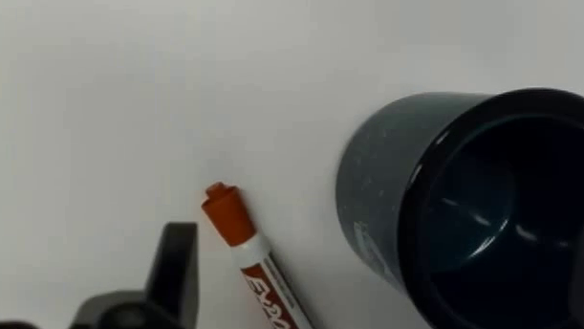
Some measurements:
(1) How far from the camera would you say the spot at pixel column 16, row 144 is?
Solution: 30.0 centimetres
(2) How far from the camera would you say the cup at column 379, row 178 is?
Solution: 28.0 centimetres
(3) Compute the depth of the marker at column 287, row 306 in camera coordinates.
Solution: 32.4 centimetres
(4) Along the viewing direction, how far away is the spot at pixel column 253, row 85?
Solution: 32.2 centimetres
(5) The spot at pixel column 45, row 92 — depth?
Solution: 30.0 centimetres
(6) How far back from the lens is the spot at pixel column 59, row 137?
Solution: 30.4 centimetres
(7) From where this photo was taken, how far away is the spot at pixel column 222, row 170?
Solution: 32.4 centimetres
